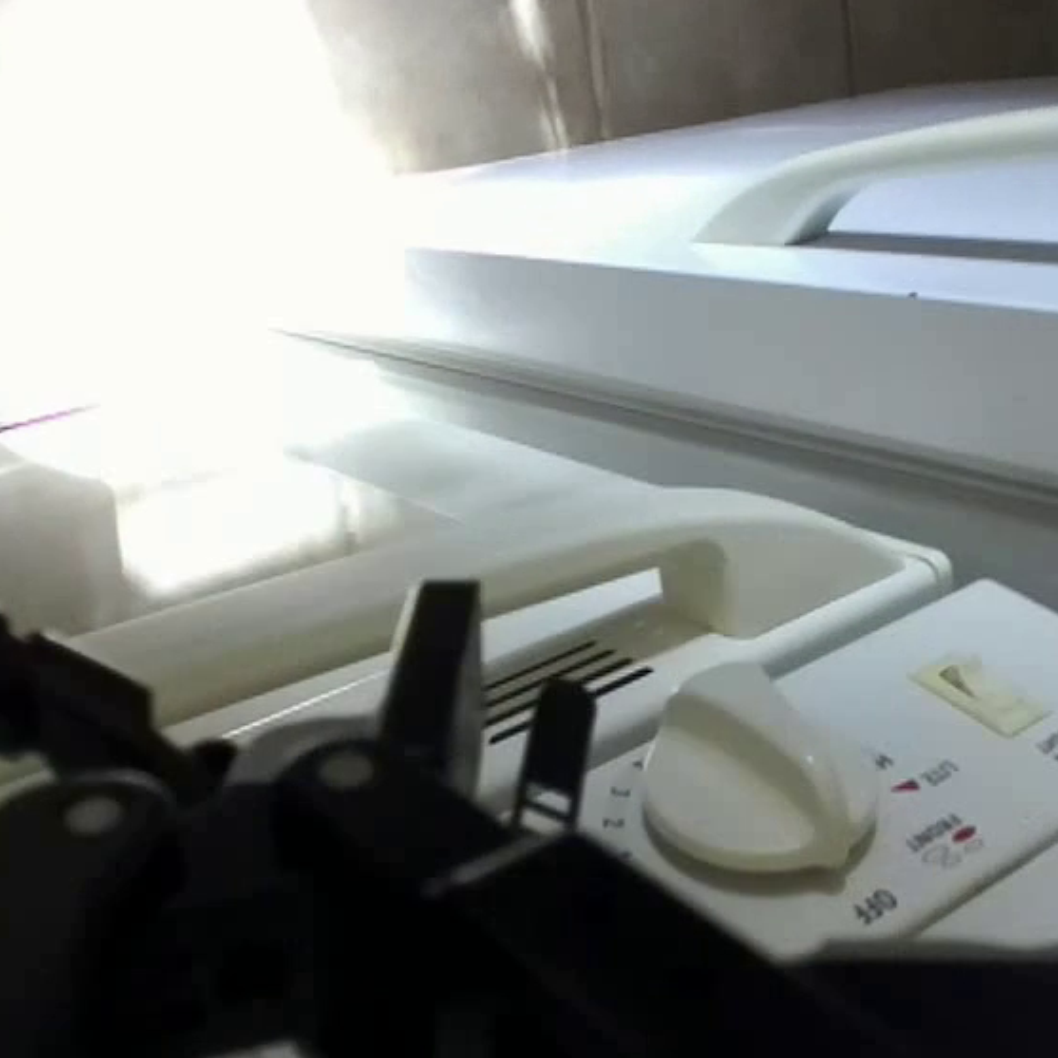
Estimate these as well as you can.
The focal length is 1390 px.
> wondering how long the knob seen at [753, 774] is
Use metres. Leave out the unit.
0.051
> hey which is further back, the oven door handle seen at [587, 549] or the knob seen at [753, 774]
oven door handle
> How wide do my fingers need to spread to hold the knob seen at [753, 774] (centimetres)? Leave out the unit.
3.6
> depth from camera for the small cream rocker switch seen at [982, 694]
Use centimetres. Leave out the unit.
34.0
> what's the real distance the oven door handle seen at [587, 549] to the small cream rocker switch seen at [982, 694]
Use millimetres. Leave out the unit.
103
